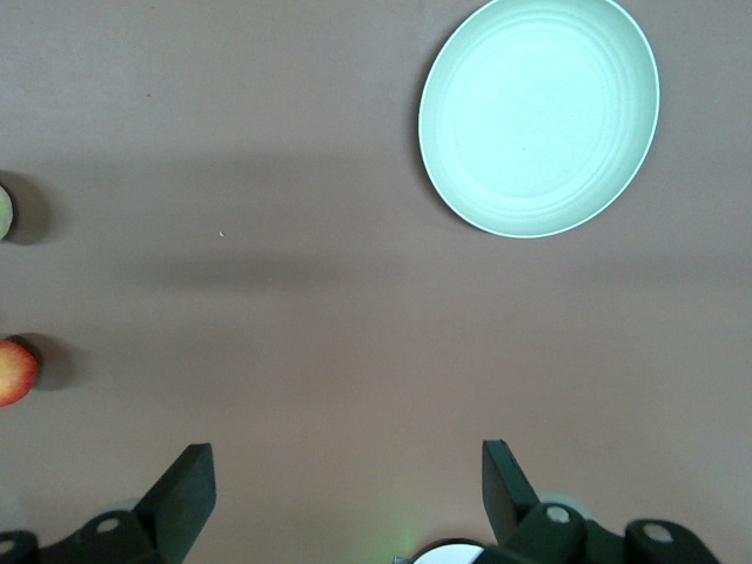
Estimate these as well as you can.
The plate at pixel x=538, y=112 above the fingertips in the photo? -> Yes.
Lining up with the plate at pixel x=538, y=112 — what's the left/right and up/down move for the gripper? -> Right by 169 millimetres, up by 193 millimetres.
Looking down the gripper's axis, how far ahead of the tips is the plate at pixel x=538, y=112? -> About 299 millimetres.
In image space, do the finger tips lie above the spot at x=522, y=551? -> Yes.
